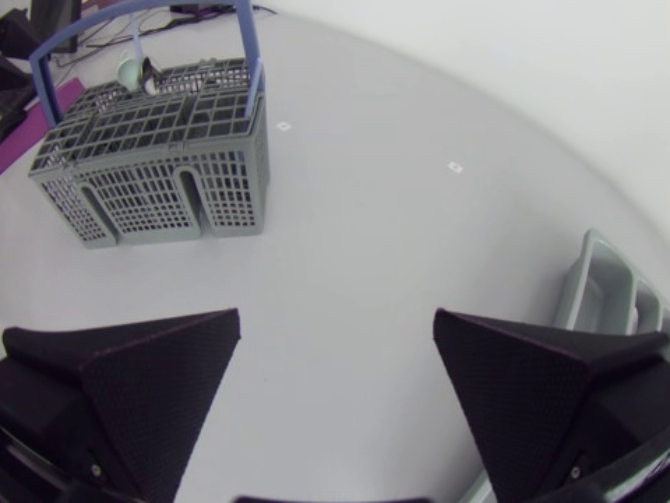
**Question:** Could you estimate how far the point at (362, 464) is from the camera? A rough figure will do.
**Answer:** approx. 200 millimetres

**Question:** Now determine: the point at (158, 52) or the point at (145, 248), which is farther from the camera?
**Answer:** the point at (158, 52)

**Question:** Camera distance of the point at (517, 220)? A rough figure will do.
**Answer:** approx. 346 millimetres

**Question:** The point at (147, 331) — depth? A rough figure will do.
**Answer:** approx. 66 millimetres

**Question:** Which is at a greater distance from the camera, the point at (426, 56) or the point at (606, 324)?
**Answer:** the point at (426, 56)

